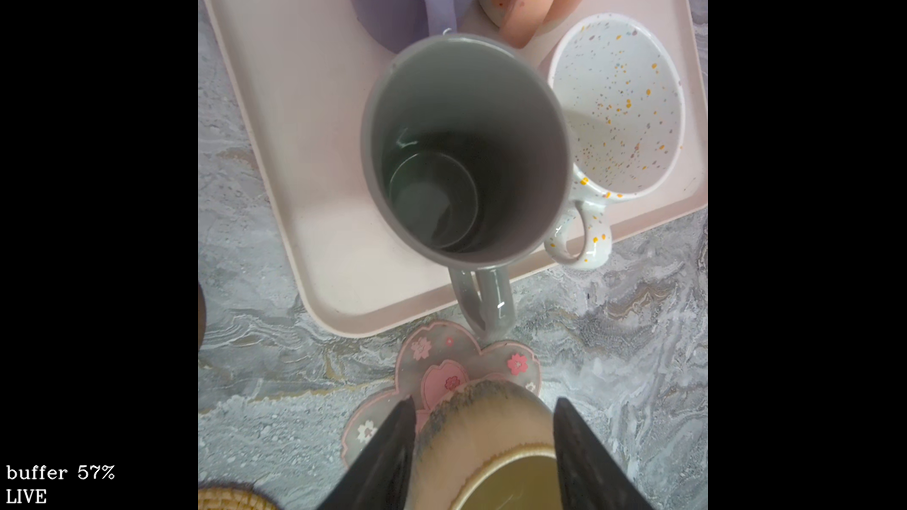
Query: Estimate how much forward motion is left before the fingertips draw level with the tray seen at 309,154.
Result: I'd say 13.3 cm.
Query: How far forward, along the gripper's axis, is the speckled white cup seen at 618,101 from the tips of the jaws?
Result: Approx. 15.0 cm.
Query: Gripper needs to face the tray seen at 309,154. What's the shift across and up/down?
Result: You'd go 11.1 cm to the left and 5.6 cm up.
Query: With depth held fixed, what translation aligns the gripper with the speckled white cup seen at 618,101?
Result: The offset is 9.2 cm to the right and 8.5 cm up.
